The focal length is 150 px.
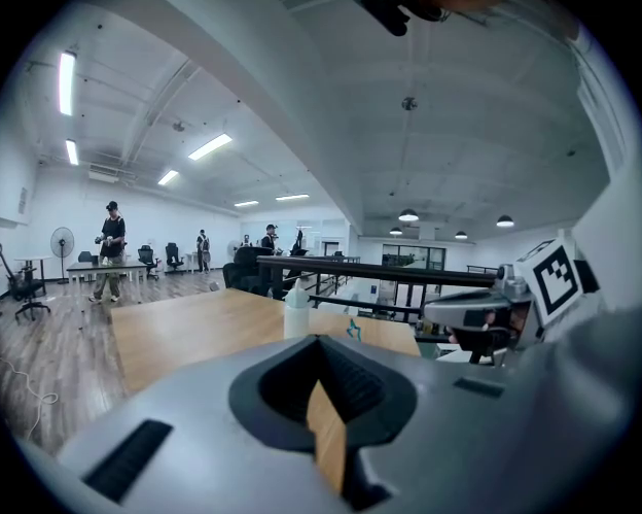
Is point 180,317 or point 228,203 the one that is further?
point 228,203

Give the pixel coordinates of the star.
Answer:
[354, 329]

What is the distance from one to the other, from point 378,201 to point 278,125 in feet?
17.43

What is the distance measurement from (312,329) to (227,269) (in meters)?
0.91

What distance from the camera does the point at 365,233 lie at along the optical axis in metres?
6.19

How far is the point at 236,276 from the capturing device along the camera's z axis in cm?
116.9

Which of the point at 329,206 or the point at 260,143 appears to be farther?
the point at 329,206

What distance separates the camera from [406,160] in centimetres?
333.0

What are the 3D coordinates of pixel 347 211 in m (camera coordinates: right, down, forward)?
(0.673, -1.166, 3.866)

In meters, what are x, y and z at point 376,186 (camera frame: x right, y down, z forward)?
(1.913, -2.442, 4.977)

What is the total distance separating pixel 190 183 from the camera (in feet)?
13.00

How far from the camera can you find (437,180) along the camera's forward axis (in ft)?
12.84

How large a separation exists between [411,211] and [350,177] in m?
1.88

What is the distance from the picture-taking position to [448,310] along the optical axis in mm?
138

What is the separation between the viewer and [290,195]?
17.588 feet

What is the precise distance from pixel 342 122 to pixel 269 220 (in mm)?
4475

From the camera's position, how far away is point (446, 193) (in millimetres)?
4496

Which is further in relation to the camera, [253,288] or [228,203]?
[228,203]
